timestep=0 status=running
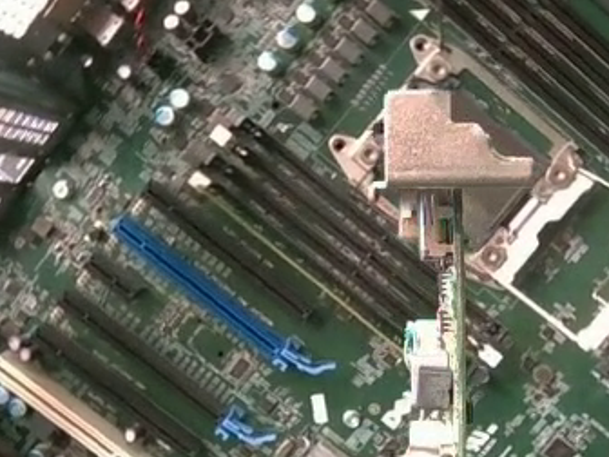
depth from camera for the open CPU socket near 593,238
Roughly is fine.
31 cm

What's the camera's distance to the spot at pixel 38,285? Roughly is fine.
33 cm

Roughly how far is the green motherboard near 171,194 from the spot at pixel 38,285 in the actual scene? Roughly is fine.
7 cm

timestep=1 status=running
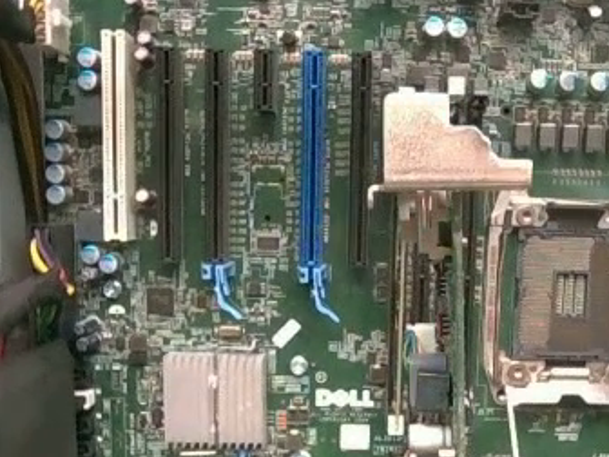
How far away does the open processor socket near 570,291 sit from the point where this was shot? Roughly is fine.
31 cm

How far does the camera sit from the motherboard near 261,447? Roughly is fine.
32 cm

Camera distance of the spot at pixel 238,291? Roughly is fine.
32 cm

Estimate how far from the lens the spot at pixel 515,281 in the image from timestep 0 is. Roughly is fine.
31 cm

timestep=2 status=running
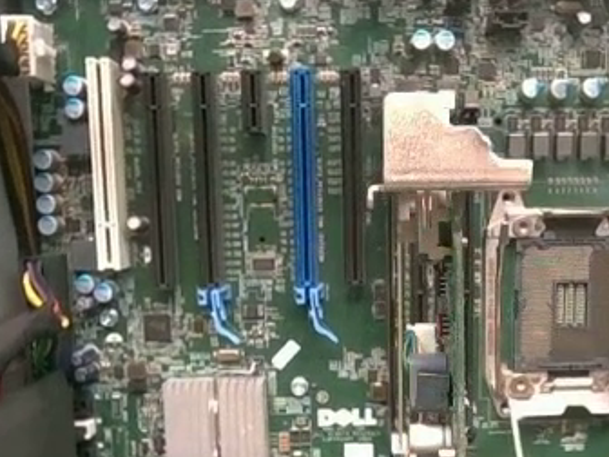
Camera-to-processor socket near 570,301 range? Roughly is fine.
30 cm

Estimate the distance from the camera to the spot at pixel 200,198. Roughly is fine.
31 cm

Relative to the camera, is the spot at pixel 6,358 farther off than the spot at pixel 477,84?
No

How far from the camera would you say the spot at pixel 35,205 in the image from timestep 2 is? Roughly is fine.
32 cm

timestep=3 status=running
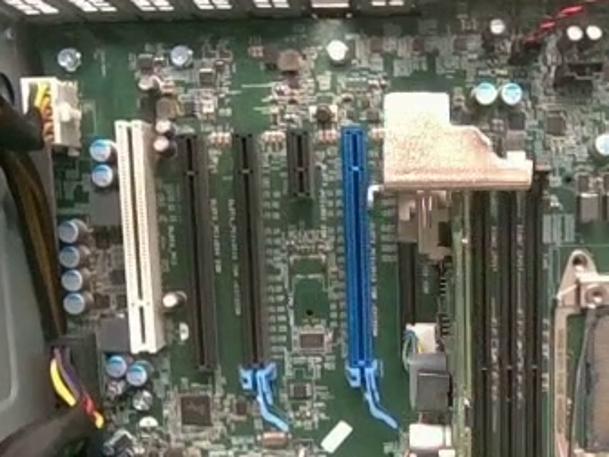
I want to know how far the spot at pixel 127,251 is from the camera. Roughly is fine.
27 cm

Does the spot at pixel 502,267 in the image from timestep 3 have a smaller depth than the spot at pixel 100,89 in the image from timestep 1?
Yes

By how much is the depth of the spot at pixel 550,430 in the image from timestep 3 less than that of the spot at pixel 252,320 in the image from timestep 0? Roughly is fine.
4 cm

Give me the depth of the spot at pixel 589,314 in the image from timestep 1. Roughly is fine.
31 cm

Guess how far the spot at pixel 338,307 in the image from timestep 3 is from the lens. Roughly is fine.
28 cm

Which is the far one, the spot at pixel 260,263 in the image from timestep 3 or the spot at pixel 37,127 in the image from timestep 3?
The spot at pixel 260,263 in the image from timestep 3

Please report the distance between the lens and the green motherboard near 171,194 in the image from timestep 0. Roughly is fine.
33 cm

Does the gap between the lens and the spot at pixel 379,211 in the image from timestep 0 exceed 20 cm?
Yes

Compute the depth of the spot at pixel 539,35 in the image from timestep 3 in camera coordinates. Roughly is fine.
25 cm

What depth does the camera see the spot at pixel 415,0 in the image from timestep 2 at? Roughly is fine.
31 cm

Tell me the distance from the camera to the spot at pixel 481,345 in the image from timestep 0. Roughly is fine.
31 cm

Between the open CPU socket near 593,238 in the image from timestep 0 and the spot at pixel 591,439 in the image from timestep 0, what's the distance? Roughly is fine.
9 cm

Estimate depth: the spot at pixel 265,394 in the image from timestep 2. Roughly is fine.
31 cm

